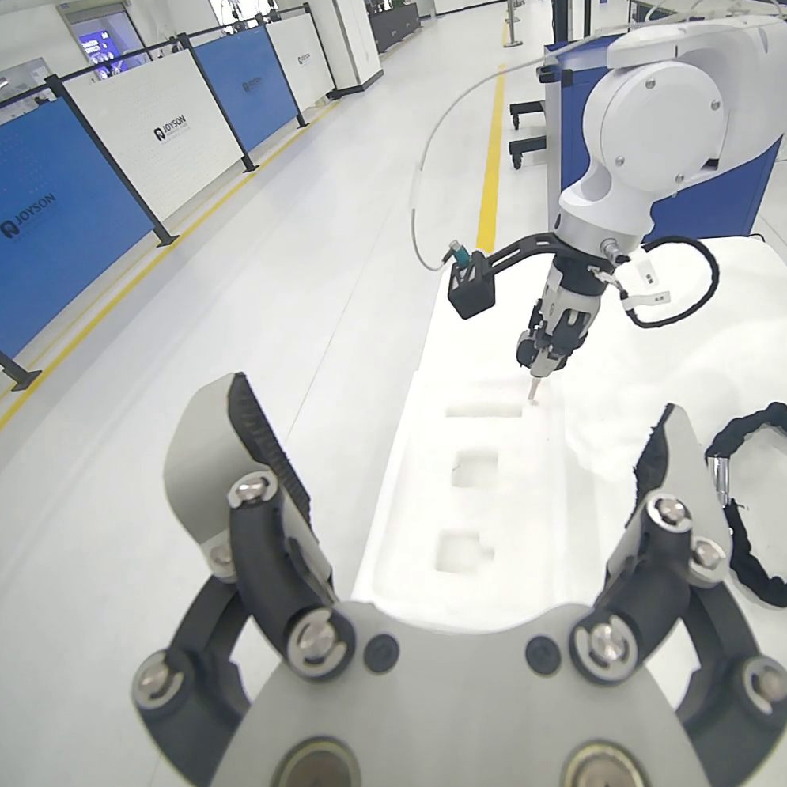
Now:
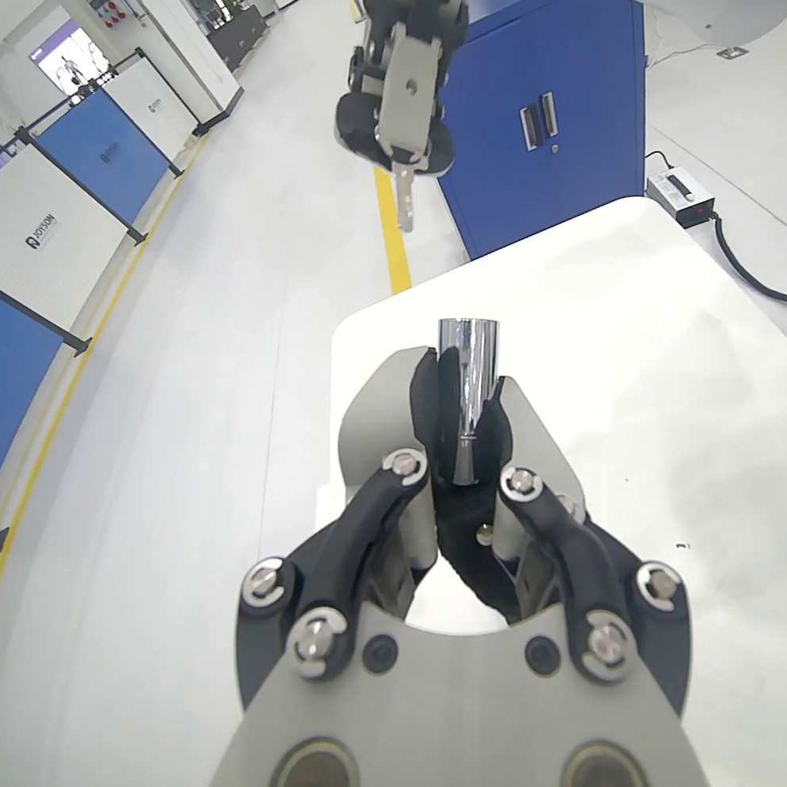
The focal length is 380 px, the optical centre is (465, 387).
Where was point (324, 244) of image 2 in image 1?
[420, 222]
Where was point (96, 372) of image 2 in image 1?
[172, 267]
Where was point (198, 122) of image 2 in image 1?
[335, 87]
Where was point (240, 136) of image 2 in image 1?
[366, 111]
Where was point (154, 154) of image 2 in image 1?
[288, 100]
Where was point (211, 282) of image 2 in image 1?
[305, 224]
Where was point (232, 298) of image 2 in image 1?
[320, 242]
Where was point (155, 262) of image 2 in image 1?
[256, 193]
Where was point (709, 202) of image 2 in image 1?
out of view
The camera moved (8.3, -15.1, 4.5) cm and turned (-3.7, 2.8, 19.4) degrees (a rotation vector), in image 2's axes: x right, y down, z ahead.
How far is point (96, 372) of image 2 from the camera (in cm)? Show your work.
In image 1: (172, 267)
Lens distortion: too large to triangulate
Depth by eye: about 235.4 cm
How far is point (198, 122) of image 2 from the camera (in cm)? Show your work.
In image 1: (335, 87)
Lens distortion: too large to triangulate
Depth by eye: about 473.3 cm
